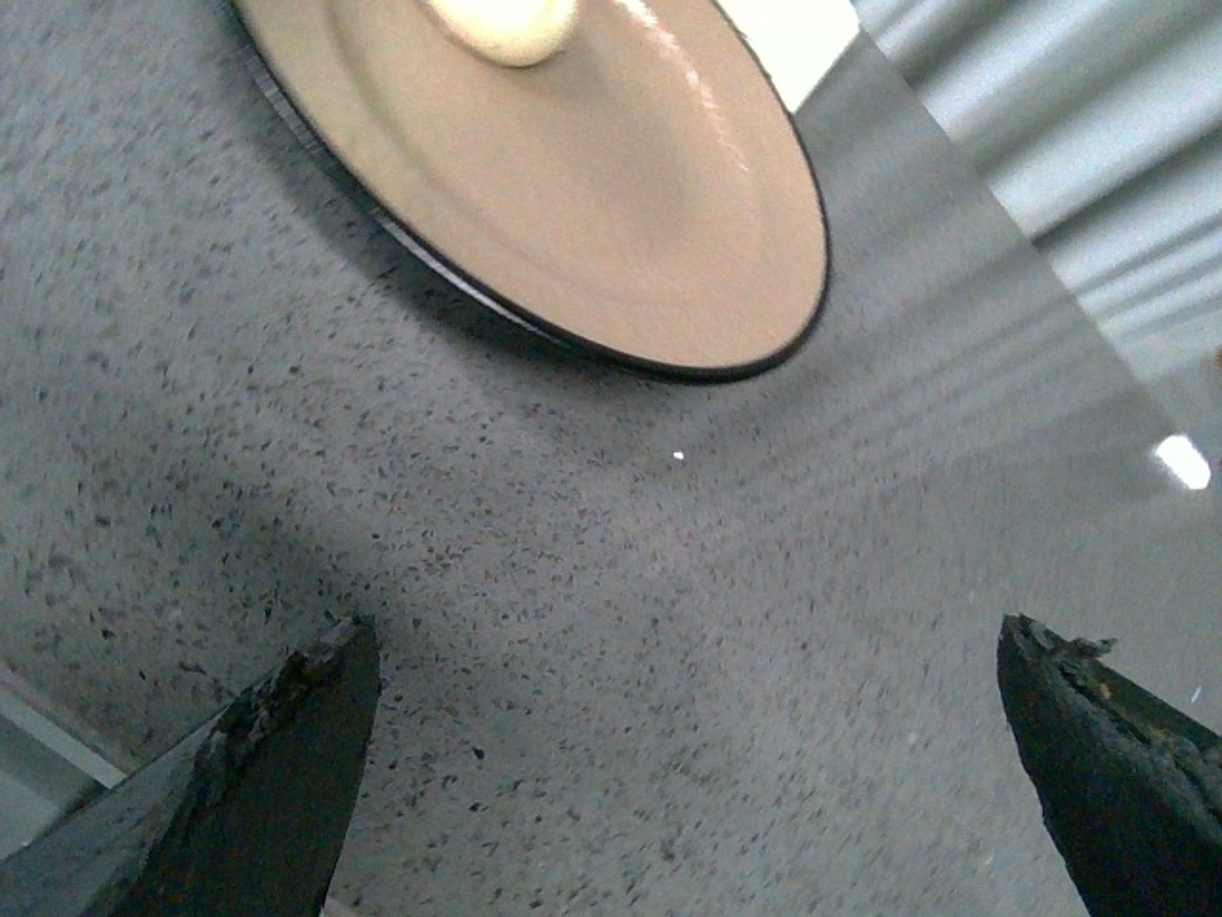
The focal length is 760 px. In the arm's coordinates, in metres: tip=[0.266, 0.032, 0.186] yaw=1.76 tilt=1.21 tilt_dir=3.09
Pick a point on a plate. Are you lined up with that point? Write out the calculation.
Plate: at (617, 191)
Where the gripper would land if lowered straight down: (397, 778)
Gap right in the picture ≈ 0.029 m
Gap up in the picture ≈ 0.190 m
Picture right, in the arm's axes = (cos(yaw), sin(yaw)) = (cos(1.76), sin(1.76)) = (-0.188, 0.982)
Picture up, in the arm's axes = (-sin(yaw), cos(yaw)) = (-0.982, -0.188)
Move = gap right × picture right + gap up × picture up = 0.029 × (-0.188, 0.982) + 0.190 × (-0.982, -0.188) = (-0.192, -0.007) m
Goal = tip + move = (0.266, 0.032) + (-0.192, -0.007) = (0.074, 0.025) m
Length of the move = √((-0.192)² + (-0.007)²) = 0.192 m
Lined up (within 0.02 m)? 0.192 ≥ 0.02, so no
